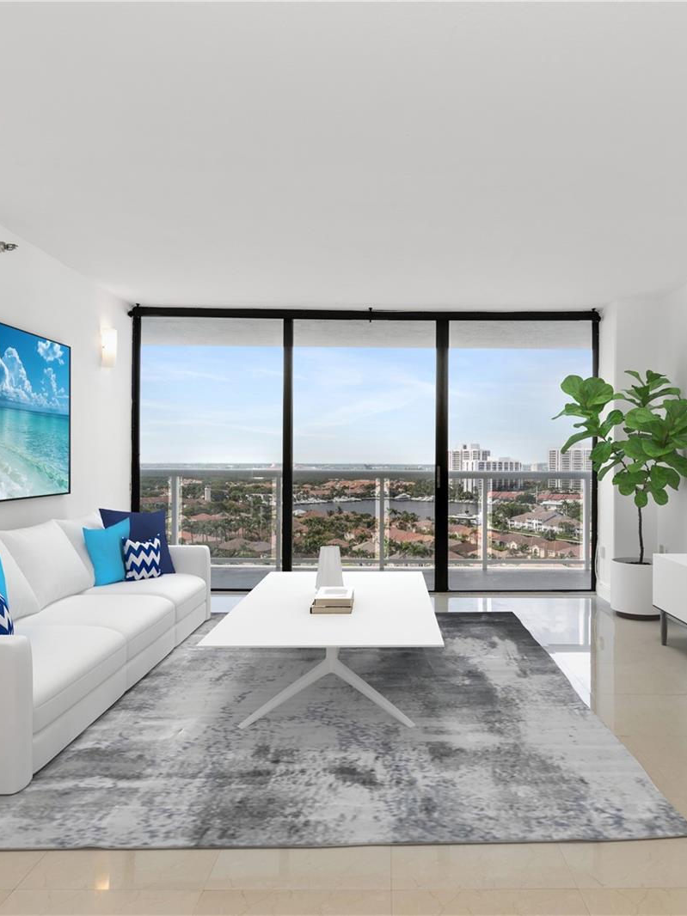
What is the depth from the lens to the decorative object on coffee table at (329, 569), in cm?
367.0
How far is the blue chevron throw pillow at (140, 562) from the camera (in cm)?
436.5
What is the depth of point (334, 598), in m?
3.264
